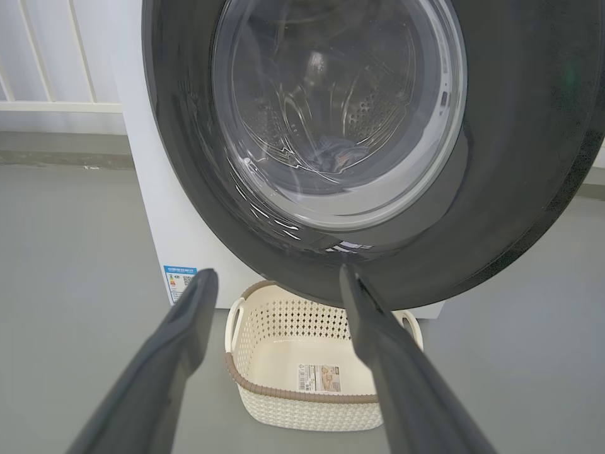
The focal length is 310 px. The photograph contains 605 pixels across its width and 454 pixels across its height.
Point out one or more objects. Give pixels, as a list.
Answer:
- door [389,125]

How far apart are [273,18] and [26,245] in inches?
33.39

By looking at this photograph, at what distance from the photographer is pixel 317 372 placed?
0.55m

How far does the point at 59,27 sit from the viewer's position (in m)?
0.87

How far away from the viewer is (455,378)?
0.56 metres

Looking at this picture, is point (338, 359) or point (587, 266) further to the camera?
point (587, 266)

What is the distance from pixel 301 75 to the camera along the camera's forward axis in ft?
1.36

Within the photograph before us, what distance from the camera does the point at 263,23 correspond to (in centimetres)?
37.3

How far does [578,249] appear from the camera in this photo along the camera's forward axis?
0.95 metres

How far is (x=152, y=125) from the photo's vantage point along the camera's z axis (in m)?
0.42

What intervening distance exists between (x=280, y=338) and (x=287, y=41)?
50.4 cm

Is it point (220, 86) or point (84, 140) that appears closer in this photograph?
point (220, 86)

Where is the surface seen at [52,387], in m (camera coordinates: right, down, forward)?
(-0.417, 0.269, 0.479)

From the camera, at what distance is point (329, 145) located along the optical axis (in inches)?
18.39

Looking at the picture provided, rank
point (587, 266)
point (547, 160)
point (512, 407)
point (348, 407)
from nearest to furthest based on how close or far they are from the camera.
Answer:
point (547, 160), point (348, 407), point (512, 407), point (587, 266)

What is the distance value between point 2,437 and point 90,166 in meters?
0.93

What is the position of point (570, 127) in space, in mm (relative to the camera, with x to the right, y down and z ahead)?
(183, -68, 208)

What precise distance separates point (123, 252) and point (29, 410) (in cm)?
38.8
